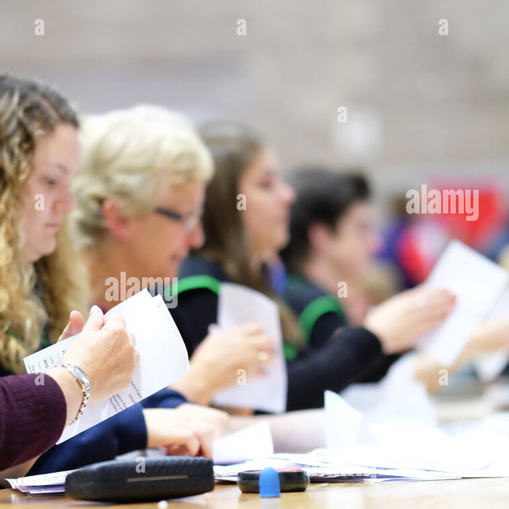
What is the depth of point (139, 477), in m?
2.34
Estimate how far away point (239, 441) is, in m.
2.75
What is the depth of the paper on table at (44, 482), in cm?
246.7
